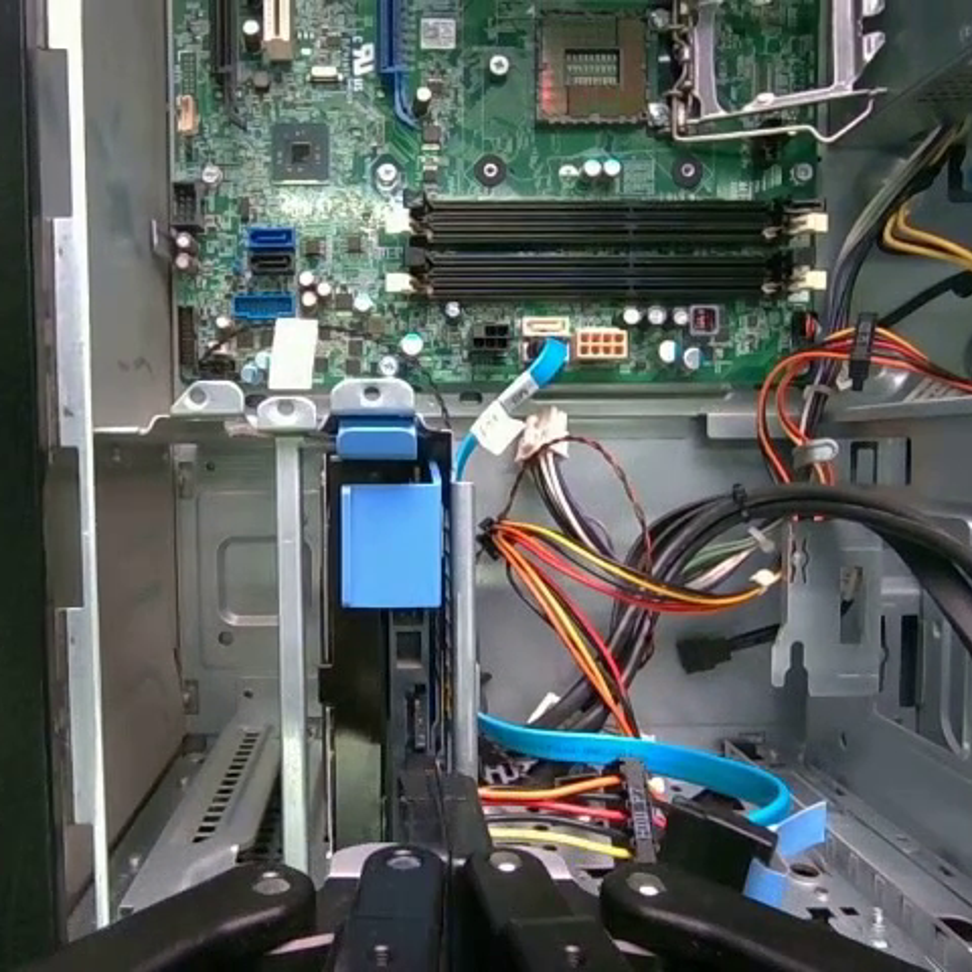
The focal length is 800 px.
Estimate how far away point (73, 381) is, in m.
0.157
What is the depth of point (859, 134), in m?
0.299
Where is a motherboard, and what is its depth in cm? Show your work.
Location: (458, 183)
Edge pixels: (175, 194), (815, 194)
Size in pixels = 815 - 175 = 640 px
Physical size: about 24.2 cm
Depth = focal length * physical size / size in pixels = 800 * 24.2 / 640 = 30.2 cm
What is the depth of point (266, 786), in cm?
25.4
